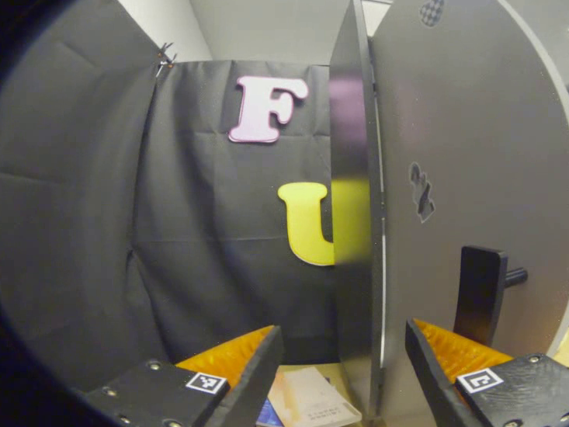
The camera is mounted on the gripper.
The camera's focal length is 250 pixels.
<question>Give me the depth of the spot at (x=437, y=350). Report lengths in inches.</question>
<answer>3.3 inches</answer>
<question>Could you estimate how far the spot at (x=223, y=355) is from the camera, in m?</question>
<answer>0.101 meters</answer>
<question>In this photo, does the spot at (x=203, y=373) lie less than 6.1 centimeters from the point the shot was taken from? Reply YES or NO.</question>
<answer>NO</answer>
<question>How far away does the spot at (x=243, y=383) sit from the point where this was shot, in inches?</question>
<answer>3.1 inches</answer>
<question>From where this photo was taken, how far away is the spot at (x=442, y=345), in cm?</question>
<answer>8.5 centimeters</answer>
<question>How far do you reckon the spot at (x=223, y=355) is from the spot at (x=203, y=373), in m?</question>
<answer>0.019 meters</answer>
